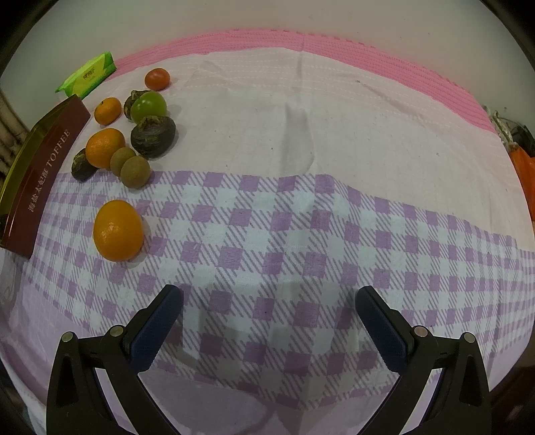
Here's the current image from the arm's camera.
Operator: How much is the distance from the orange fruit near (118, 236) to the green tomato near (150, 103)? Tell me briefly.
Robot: approx 0.127 m
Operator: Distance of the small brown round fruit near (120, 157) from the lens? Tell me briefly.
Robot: 0.125 m, roughly.
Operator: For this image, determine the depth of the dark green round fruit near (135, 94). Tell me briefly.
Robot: It's roughly 0.152 m from the lens.
